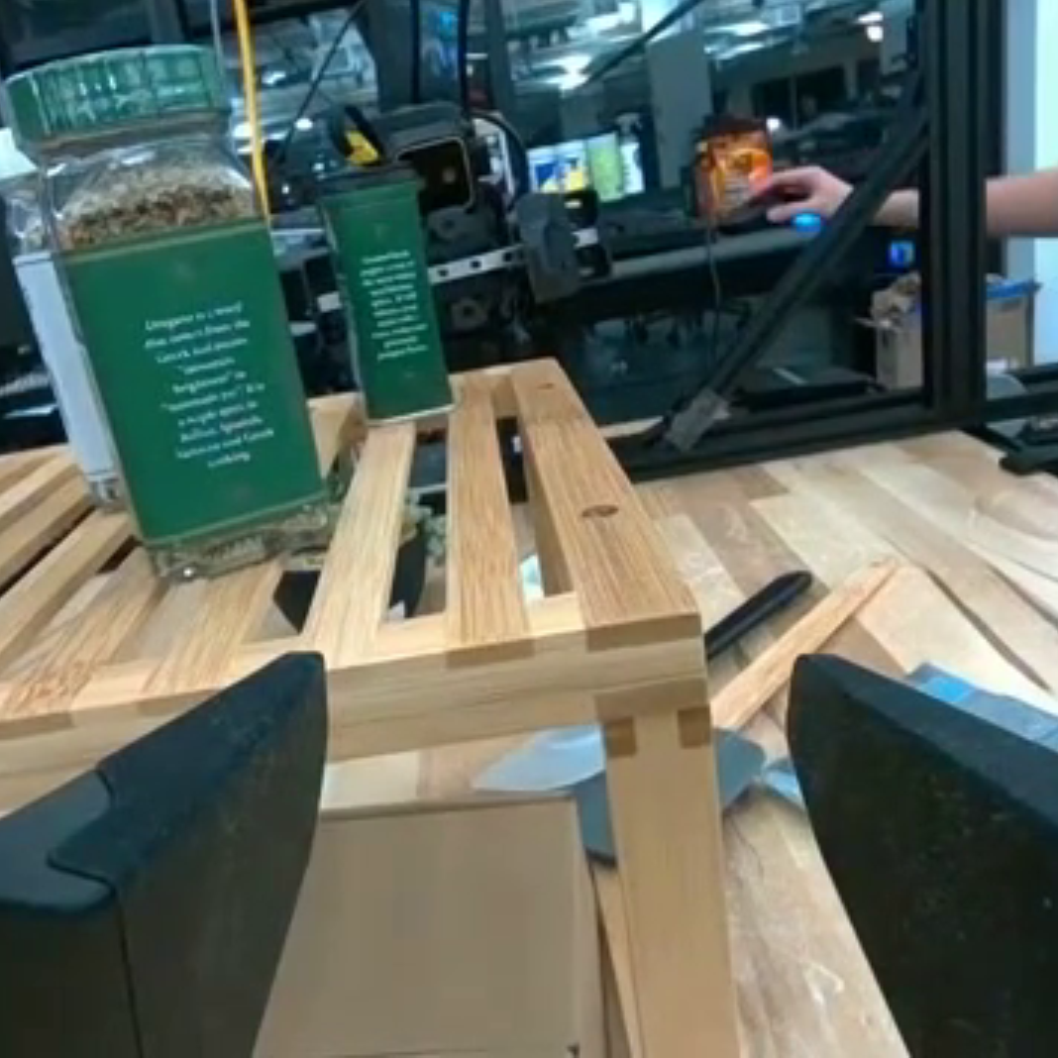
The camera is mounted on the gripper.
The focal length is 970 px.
Prompt: Report the depth value at the jar @ (120, 111). (Unit: inches)
Response: 8.0 in.

Prompt: What size is the jar @ (120, 111) along its longest edge in inches?
Response: 4.5 in.

Prompt: how wide would u say the jar @ (120, 111) is
(Unit: inches)
Response: 1.7 in.

Prompt: Say the depth of the box @ (444, 937). (Unit: inches)
Response: 10.6 in.

